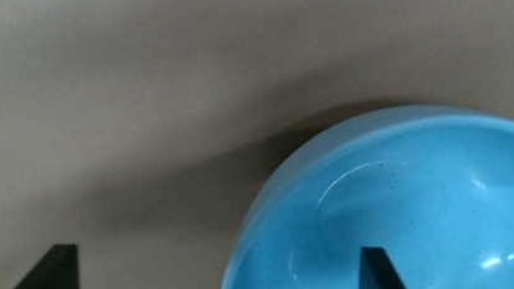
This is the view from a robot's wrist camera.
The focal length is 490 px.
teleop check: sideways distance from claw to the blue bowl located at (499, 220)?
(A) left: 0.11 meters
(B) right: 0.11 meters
B
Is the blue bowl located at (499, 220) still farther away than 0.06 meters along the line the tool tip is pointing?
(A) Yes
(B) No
B
